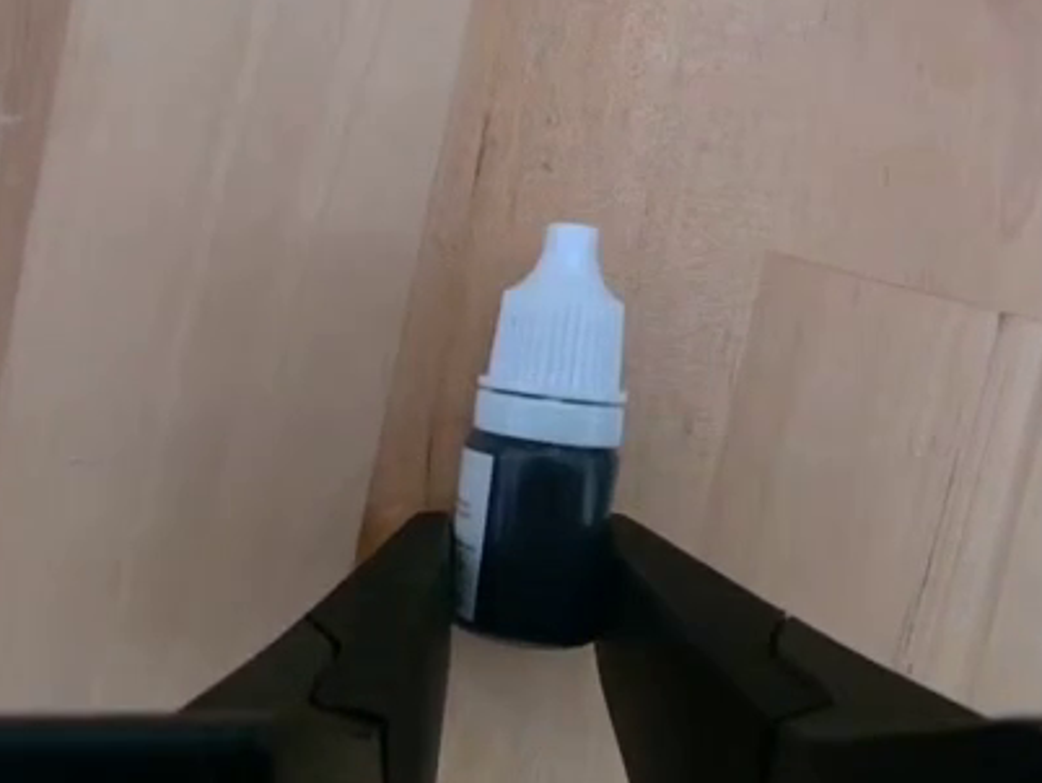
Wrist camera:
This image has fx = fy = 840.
**How wide does the hand have to open to take the white cap near x=550, y=387? Tell me briefly.**
The white cap near x=550, y=387 is roughly 0.014 m across.

**is the small bottle near x=537, y=457 over 0.04 m wide
Write 1 for yes and 0 for no.**
0

**The small bottle near x=537, y=457 — how long is it? Answer in a sentence.**
Along its longest axis, the small bottle near x=537, y=457 measures 0.047 m.

